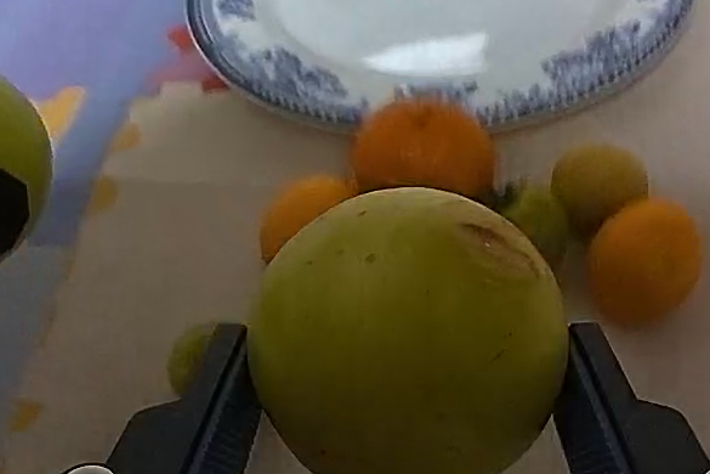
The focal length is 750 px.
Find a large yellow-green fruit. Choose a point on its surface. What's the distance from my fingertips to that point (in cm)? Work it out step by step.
Where the fingertips would meet: pixel (413, 345), depth: about 12.9 cm
Large yellow-green fruit: pixel (405, 331), depth: about 9.5 cm
Forward = object depth - fingertip depth = 9.5 - 12.9 = -3.4 cm
Right of the fingertips: about -0.1 cm
Down from the fingertips: about -1.1 cm
Total distance = sqrt(forward^2 + right^2 + down^2) = sqrt((-3.4)^2 + (-0.1)^2 + (-1.1)^2) = 3.6 cm
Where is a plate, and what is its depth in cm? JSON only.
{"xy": [472, 1], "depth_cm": 30.3}
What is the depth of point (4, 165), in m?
0.14
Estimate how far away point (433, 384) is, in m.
0.10
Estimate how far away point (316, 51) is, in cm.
29.0
